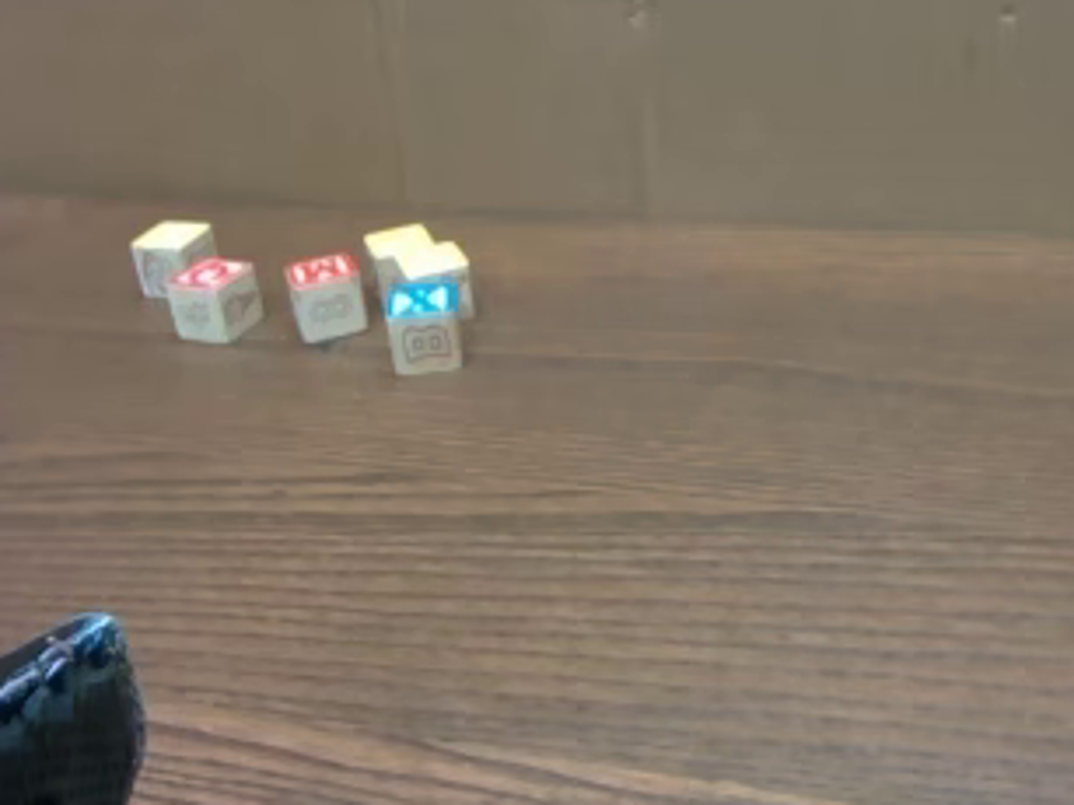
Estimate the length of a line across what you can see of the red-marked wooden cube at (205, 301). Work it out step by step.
True size ≈ 4.1 cm
Edges: (169, 301), (260, 301)
Apparent size = 260 - 169 = 91 px
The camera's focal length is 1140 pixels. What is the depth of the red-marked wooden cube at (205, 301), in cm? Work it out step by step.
Distance from the camera = focal length * true size / apparent size = 1140 * 4.1 / 91 = 51.4 cm
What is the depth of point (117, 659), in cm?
9.2
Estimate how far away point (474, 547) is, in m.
0.402
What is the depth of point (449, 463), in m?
0.447
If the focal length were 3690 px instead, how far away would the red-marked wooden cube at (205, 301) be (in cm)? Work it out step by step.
Distance from the camera = focal length * true size / apparent size = 3690 * 4.1 / 91 = 166.3 cm
